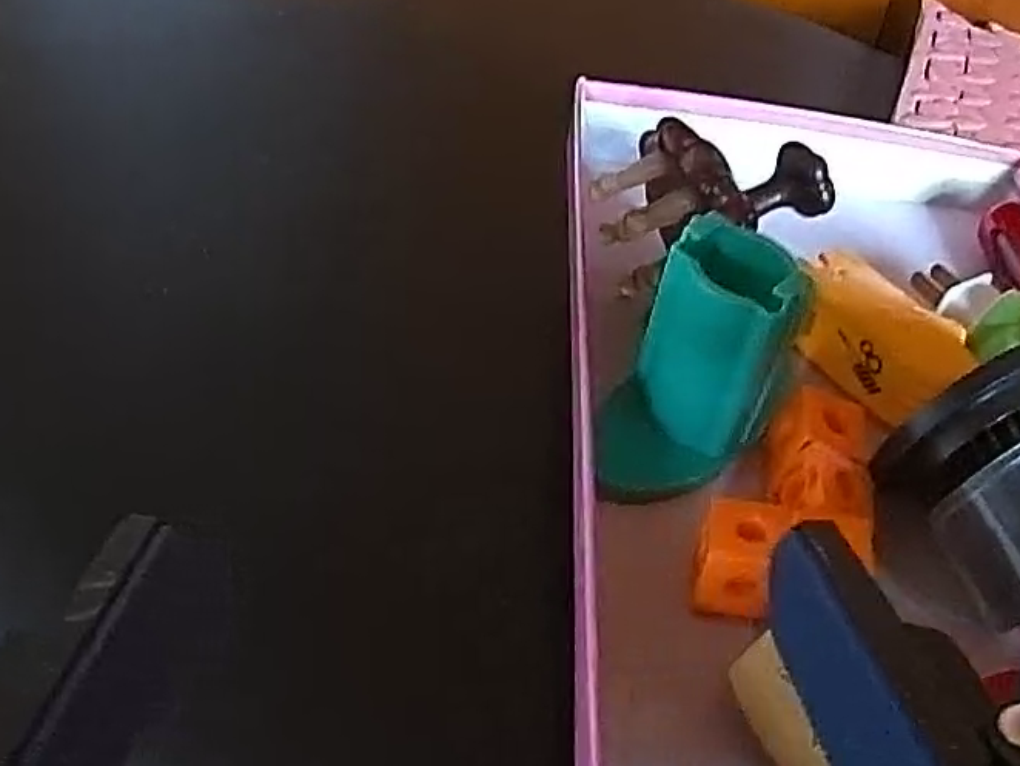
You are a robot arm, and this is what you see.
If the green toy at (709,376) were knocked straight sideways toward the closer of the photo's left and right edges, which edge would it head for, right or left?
Right.
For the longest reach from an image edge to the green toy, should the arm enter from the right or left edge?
Left.
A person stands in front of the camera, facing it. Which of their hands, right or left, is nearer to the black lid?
Left.
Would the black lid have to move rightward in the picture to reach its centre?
No.
